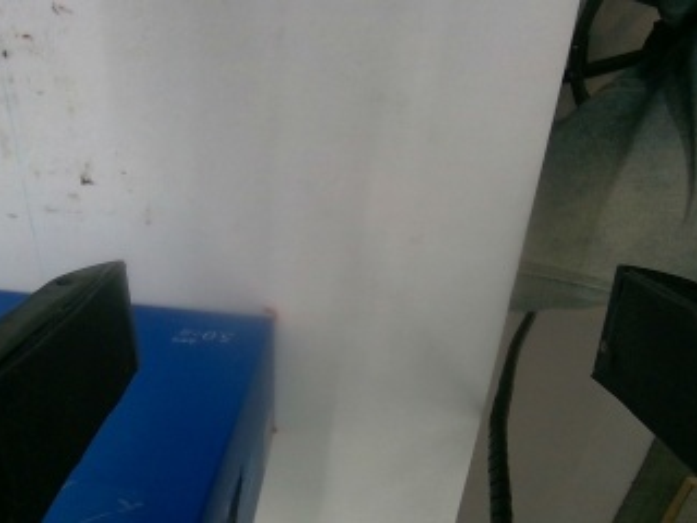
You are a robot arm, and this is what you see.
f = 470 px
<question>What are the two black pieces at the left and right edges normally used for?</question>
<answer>Gripping and holding objects</answer>
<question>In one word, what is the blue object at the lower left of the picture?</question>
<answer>Box</answer>
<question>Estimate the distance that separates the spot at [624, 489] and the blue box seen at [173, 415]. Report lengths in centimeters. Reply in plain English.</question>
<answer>Approximately 129.8 cm.</answer>
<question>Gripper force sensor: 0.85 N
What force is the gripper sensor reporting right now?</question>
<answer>0.85 N</answer>
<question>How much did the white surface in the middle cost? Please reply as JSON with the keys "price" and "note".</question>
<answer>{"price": null, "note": "The cost can't be told from a photo."}</answer>
